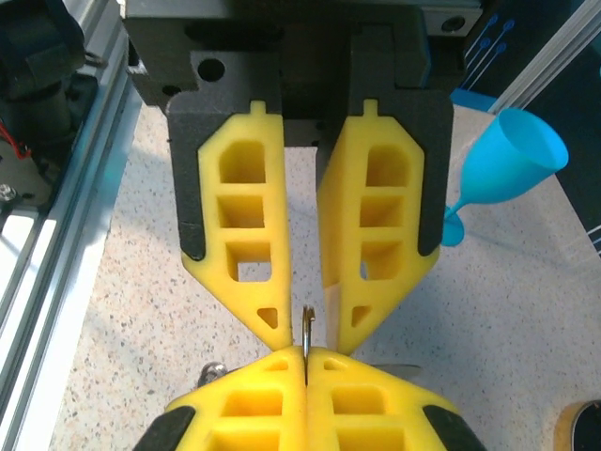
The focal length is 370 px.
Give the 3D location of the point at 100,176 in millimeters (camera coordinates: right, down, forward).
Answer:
(-222, -58, 401)

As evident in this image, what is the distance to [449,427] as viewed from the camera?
0.187 ft

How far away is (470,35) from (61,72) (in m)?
0.34

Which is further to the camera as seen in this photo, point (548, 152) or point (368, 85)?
point (548, 152)

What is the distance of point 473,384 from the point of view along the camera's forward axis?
392 mm

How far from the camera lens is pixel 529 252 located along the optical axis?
1.752ft

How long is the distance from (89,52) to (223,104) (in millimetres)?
502

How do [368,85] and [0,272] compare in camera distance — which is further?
[0,272]

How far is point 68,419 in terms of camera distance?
273 millimetres

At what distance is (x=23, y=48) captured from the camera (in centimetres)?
28.3

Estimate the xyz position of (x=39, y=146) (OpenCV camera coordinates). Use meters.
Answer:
(-0.268, -0.085, 0.371)

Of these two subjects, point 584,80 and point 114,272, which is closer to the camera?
point 114,272

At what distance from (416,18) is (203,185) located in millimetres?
67

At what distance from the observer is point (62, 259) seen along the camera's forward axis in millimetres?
337

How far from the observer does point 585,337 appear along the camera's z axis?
47.8cm

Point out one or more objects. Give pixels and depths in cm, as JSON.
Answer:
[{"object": "blue cup", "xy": [512, 155], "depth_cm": 35.6}]

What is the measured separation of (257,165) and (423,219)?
0.146ft

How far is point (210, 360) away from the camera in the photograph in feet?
1.07
